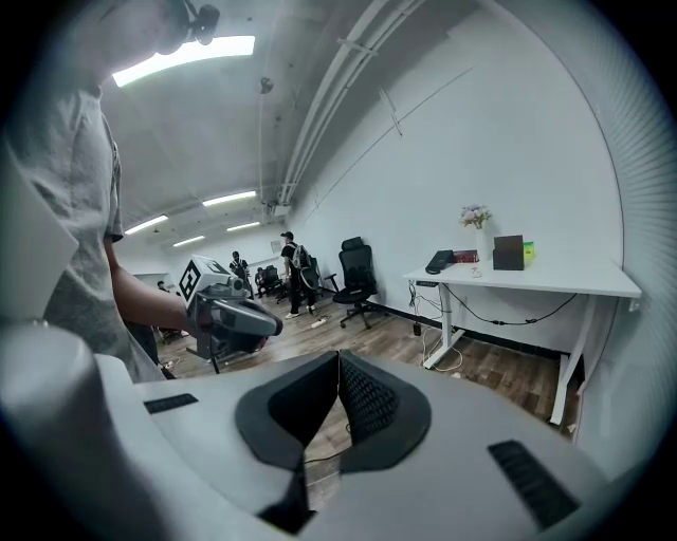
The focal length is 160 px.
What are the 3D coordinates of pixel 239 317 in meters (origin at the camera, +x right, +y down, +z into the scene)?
(-0.135, 0.059, 0.193)

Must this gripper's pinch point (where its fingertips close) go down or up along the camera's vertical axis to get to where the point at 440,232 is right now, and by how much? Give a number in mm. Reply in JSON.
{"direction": "up", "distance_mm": 415}

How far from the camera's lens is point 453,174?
0.981 metres

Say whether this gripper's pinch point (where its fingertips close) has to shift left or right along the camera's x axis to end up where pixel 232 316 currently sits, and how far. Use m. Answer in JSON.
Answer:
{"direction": "left", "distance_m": 0.141}

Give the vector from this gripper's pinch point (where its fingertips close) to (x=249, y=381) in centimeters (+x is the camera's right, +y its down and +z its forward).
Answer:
(-3.1, -0.7, -5.1)

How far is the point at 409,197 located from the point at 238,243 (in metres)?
4.958

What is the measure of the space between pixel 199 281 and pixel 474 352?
1669mm

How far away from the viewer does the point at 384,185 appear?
1.642 metres

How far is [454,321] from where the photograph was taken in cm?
130.9

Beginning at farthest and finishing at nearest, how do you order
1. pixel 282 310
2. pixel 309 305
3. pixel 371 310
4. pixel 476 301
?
pixel 282 310, pixel 309 305, pixel 371 310, pixel 476 301

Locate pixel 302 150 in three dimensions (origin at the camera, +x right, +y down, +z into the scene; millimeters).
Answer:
(-596, -1984, 2164)

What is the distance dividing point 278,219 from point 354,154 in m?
3.955

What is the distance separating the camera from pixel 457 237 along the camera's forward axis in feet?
3.692

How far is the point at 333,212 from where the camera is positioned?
2.817 metres

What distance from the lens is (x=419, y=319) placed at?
1.718 m

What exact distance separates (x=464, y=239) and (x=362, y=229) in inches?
55.27

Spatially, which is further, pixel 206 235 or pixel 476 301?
pixel 206 235

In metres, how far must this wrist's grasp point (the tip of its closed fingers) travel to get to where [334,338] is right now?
1.921

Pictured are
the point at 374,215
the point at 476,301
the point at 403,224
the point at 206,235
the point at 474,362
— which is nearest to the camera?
the point at 474,362

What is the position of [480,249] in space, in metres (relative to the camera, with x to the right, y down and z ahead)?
(0.897, -0.153, 0.816)

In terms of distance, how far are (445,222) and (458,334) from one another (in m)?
1.000

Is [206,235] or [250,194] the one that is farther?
[206,235]

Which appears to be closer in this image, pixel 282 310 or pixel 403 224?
pixel 403 224

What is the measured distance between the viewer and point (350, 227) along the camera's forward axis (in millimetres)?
2485

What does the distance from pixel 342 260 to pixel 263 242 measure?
11.640ft

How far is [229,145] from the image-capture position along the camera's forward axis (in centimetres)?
205.6

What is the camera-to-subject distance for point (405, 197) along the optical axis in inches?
57.25
